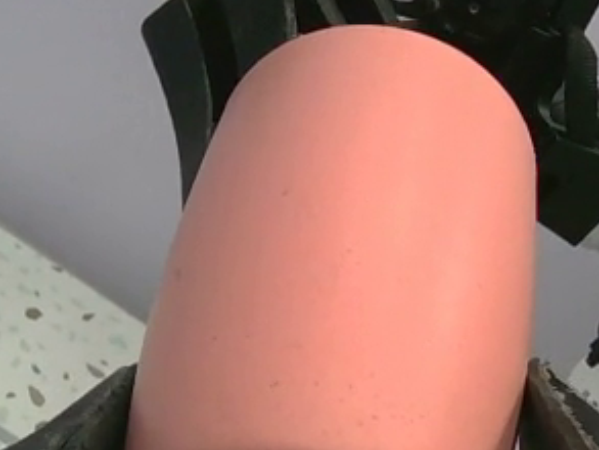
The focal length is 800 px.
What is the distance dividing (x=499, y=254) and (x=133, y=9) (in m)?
0.729

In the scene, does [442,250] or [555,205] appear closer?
[442,250]

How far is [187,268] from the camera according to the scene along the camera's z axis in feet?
0.436

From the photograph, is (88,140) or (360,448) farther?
(88,140)

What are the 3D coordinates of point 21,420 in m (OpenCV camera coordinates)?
(-0.224, 0.159, 0.667)

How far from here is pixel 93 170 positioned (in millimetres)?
868

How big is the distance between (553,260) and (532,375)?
71.3 centimetres

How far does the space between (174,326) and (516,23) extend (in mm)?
226

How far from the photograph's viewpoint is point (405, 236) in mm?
126

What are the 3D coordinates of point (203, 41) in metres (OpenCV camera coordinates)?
(-0.027, -0.053, 0.237)

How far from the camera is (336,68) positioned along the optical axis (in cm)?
15.5

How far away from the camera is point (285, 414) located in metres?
0.106

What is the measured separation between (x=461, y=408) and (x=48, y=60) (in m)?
0.798

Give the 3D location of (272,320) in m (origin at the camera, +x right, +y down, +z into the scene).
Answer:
(-0.004, 0.014, 0.115)

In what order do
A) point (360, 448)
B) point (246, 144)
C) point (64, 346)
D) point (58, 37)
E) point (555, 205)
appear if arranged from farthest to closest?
1. point (58, 37)
2. point (64, 346)
3. point (555, 205)
4. point (246, 144)
5. point (360, 448)

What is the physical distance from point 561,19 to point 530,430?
0.226 m

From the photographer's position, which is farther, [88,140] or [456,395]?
[88,140]

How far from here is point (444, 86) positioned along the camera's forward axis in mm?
153

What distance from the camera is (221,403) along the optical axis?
0.109 meters

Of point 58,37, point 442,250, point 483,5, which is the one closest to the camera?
point 442,250

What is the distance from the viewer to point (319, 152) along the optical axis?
0.138 m

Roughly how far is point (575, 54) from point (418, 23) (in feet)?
0.217

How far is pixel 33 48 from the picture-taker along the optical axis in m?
0.836
